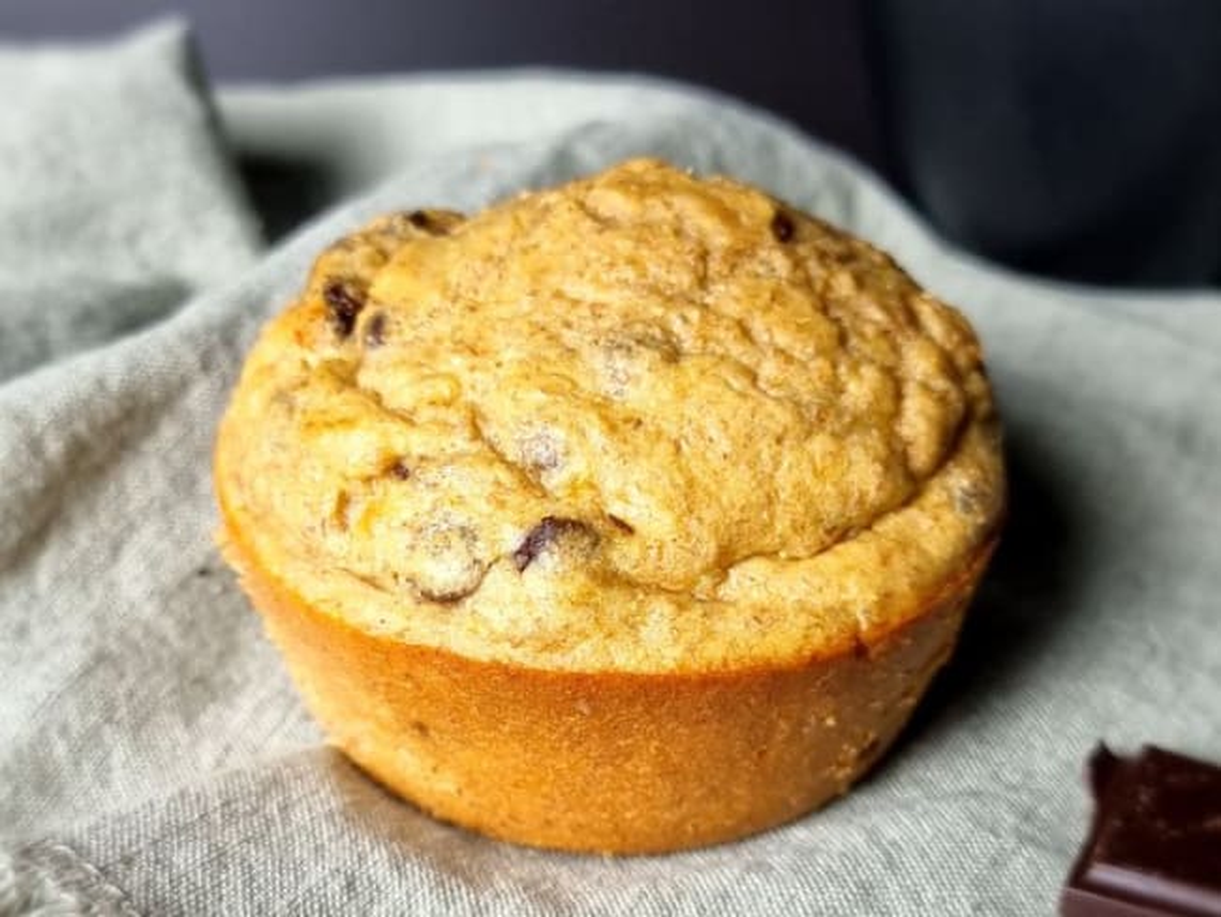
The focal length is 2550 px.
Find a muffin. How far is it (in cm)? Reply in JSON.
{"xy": [609, 504], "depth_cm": 22.3}
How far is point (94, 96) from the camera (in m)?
0.331
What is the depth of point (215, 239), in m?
0.320
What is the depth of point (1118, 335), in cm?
32.0
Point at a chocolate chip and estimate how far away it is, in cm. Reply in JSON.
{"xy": [545, 538], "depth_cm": 22.0}
